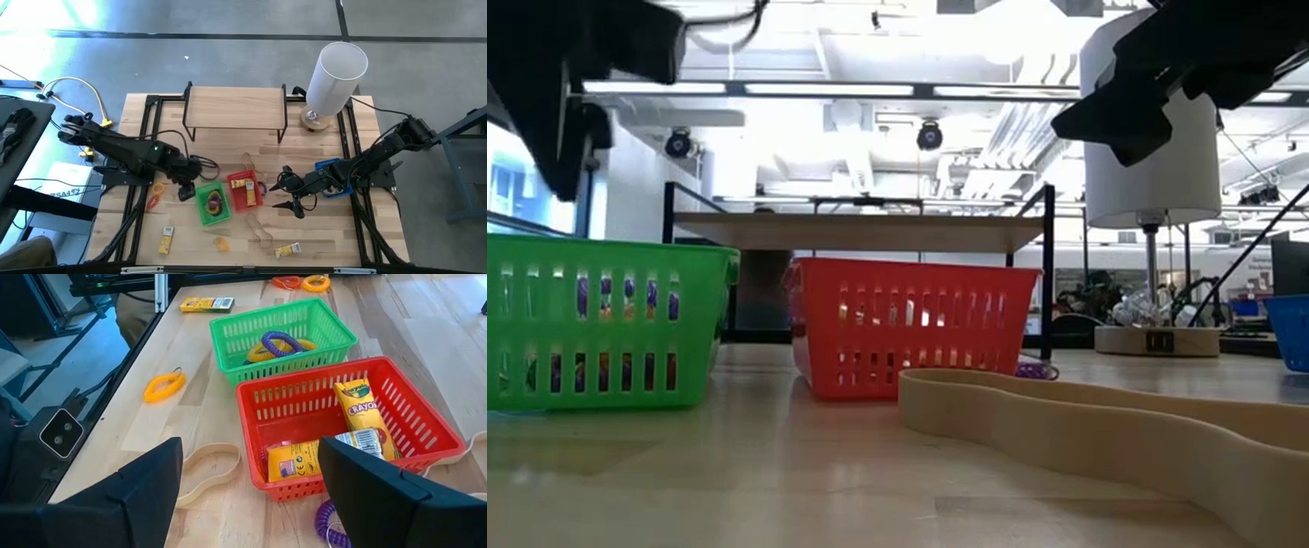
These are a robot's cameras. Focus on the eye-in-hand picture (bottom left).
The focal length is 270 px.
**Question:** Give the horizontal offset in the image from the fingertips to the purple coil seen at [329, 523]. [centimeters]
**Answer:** 6.9cm to the right

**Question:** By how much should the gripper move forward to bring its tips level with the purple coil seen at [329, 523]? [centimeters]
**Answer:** 6.9cm

